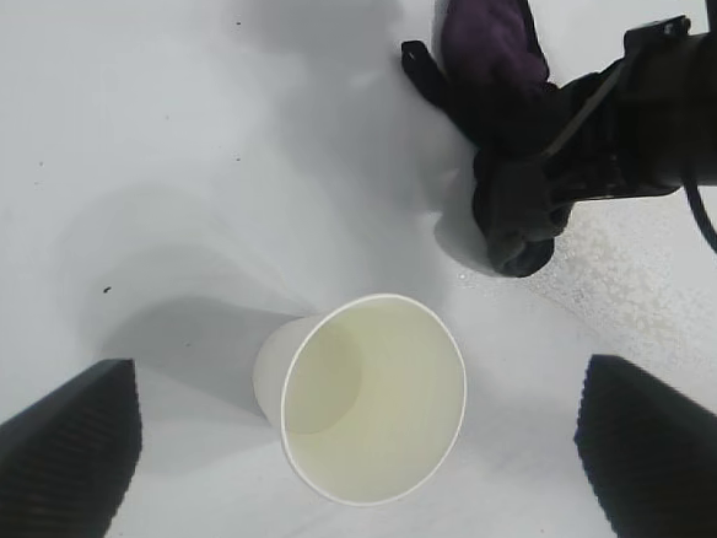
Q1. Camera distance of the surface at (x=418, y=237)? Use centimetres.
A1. Roughly 33.4 cm from the viewpoint.

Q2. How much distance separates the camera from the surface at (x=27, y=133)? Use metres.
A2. That's 0.264 m.

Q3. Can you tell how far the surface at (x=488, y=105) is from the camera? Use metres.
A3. 0.346 m or so.

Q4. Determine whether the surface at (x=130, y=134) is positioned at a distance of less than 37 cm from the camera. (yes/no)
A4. yes

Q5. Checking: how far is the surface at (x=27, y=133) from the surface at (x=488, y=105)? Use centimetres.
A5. Around 22.6 cm, point to point.

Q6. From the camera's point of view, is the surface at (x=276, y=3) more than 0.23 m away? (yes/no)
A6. yes

